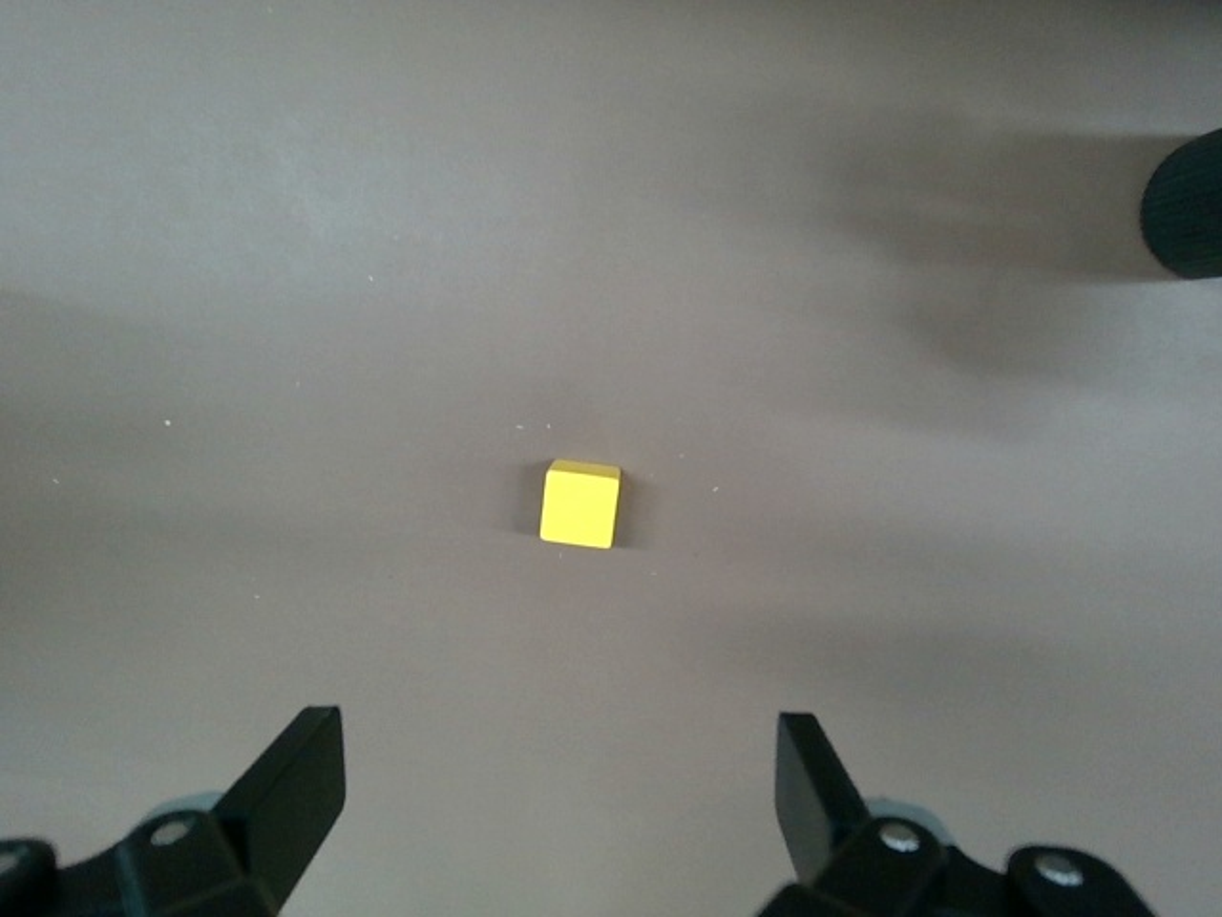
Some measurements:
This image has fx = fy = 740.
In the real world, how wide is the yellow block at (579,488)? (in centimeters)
approx. 4.8 cm
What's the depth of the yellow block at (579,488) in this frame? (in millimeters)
approx. 503 mm
